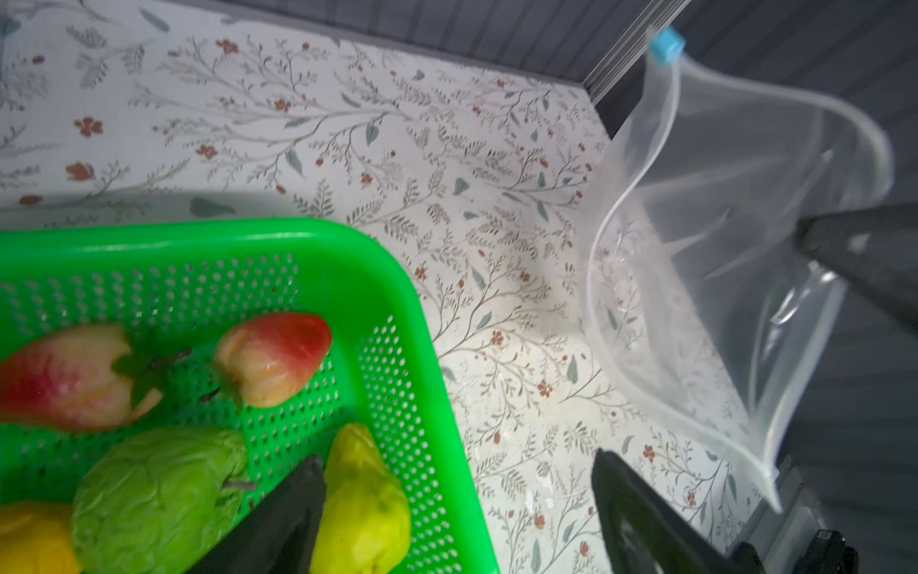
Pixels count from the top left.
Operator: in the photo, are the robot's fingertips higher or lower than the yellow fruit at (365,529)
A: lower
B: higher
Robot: B
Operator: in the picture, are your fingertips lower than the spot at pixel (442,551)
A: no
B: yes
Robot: A
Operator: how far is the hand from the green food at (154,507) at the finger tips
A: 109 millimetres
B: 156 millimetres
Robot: B
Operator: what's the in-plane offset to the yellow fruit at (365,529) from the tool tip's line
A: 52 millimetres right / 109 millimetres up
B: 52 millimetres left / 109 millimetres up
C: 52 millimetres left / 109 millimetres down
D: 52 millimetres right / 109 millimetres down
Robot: C
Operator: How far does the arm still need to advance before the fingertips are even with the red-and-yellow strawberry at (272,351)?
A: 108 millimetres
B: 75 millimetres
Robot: A
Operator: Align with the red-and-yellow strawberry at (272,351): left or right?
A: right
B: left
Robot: B
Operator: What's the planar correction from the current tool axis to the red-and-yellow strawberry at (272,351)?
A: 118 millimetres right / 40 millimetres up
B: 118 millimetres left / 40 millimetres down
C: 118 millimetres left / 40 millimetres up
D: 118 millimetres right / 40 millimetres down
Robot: B
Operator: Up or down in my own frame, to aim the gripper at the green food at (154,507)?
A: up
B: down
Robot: B
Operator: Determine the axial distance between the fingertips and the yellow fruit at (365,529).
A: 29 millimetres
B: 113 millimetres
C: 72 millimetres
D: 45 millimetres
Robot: D
